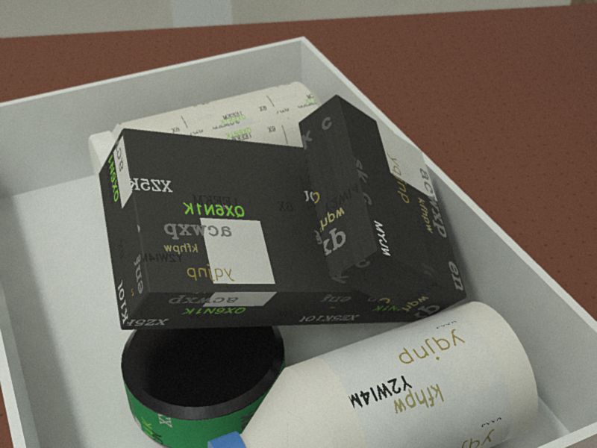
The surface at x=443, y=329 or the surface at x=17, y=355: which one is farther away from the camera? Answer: the surface at x=17, y=355
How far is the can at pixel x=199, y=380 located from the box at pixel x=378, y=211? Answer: 4.9 inches
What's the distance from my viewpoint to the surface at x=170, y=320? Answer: 15.2 inches
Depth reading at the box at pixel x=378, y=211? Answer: 14.6 inches
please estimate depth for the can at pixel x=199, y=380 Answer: 15.8 inches
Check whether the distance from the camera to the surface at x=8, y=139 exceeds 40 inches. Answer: no
